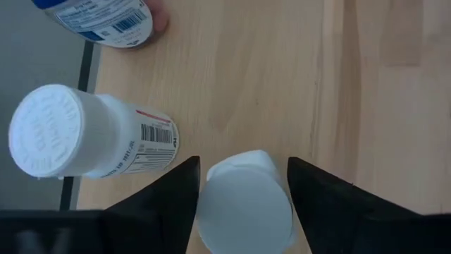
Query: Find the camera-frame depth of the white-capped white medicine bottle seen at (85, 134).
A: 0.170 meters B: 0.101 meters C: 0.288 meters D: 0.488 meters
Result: B
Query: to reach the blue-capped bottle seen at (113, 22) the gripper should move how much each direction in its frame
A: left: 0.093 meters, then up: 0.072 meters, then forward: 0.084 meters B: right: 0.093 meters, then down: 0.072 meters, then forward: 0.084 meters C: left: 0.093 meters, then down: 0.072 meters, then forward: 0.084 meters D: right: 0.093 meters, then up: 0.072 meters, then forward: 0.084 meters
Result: A
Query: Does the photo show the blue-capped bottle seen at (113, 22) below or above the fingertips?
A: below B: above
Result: B
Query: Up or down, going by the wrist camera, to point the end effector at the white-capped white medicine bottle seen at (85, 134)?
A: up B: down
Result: A
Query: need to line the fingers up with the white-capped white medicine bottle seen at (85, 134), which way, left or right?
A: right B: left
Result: B
